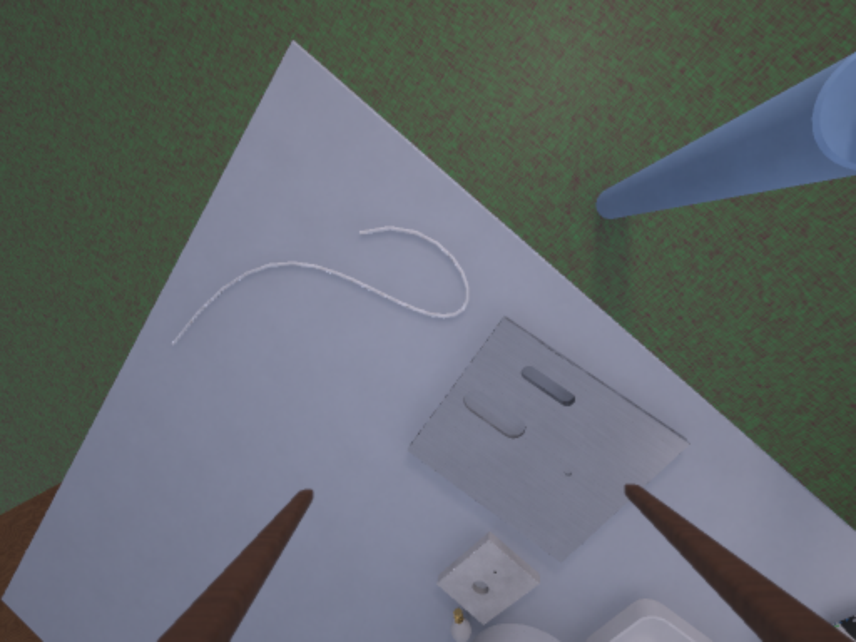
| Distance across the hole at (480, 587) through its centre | 0.020m |
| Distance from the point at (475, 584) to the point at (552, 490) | 0.176m |
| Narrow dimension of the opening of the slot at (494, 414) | 0.027m |
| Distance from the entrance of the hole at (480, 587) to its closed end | 0.009m |
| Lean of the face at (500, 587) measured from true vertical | 90° |
